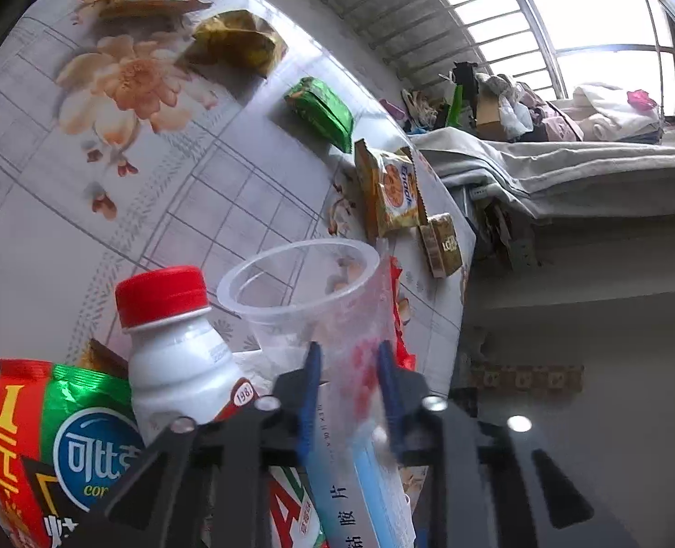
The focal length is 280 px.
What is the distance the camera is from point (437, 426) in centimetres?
6.8

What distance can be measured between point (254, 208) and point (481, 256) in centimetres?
93.0

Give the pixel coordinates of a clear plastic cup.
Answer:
[309, 297]

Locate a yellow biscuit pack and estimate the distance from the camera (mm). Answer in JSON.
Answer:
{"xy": [391, 192], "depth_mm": 258}

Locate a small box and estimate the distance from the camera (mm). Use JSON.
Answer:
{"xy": [442, 244], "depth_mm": 323}

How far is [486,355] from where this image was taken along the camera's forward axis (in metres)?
1.500

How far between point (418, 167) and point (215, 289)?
0.317m

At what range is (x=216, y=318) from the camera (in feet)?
0.499

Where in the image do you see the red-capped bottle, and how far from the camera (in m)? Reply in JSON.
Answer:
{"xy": [177, 342], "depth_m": 0.085}

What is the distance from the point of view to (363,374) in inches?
4.53

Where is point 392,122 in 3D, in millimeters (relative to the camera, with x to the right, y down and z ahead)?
(72, -204, 333)

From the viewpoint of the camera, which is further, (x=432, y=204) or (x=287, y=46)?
(x=432, y=204)

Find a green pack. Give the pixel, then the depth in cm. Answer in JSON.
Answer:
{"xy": [321, 107], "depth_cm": 20.4}

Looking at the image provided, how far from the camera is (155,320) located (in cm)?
8.2

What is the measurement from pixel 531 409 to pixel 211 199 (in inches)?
72.39

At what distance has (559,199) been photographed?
0.723 metres

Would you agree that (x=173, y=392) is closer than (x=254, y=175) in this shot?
Yes

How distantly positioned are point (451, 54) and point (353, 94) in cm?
162.9

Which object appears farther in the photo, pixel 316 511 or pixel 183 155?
pixel 183 155

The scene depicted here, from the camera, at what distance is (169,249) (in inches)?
5.36

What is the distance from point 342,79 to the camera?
0.269 meters

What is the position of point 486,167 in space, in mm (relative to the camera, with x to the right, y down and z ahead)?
(456, -332, 735)
